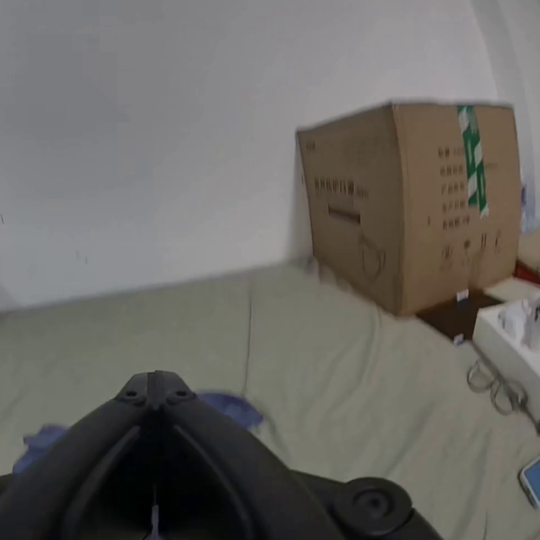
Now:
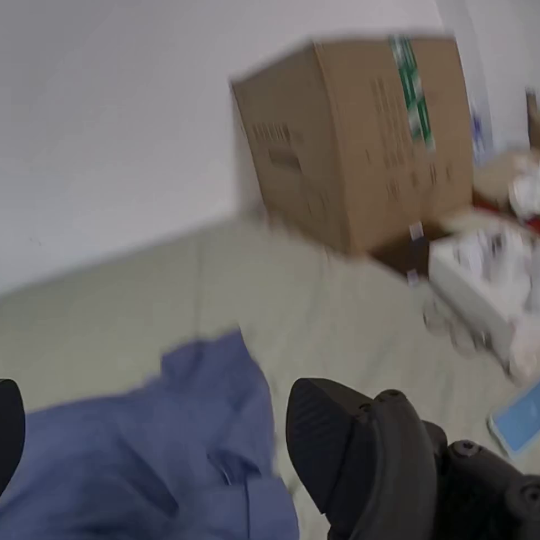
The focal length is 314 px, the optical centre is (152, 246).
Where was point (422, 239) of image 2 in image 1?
[467, 303]
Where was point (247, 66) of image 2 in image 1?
[318, 121]
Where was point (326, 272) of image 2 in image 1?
[376, 329]
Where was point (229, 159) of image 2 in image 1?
[287, 207]
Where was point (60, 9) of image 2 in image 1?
[140, 35]
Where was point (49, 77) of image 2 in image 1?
[122, 100]
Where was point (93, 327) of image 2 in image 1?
[137, 354]
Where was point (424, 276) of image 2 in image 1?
[468, 340]
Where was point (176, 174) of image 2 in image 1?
[233, 215]
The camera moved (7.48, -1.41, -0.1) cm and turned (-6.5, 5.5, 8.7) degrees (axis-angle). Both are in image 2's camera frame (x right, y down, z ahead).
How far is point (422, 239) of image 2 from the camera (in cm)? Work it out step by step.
Same point in image 1: (467, 303)
Lens distortion: too large to triangulate
Estimated depth ≈ 59.9 cm
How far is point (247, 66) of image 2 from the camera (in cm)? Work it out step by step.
Same point in image 1: (318, 121)
Lens distortion: too large to triangulate
Estimated depth ≈ 103.8 cm
